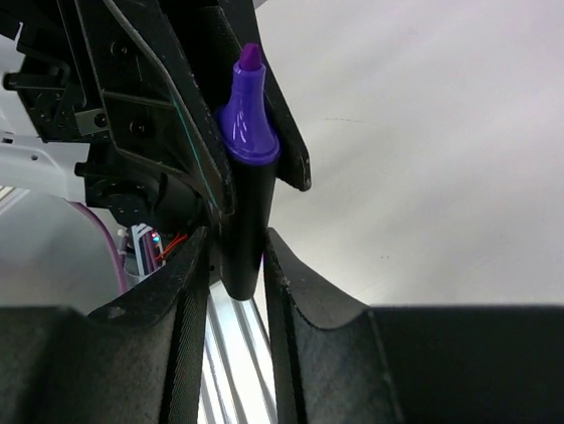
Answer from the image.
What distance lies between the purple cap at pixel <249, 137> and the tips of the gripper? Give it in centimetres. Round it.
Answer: 6 centimetres
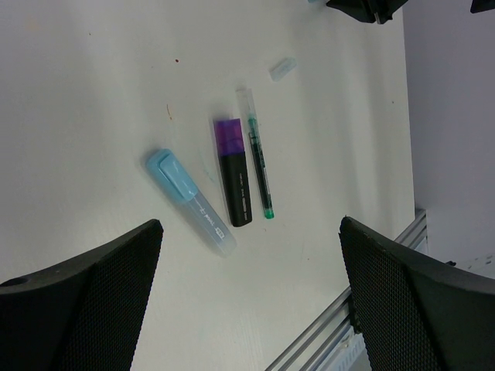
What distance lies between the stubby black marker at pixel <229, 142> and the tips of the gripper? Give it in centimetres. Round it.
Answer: 15 centimetres
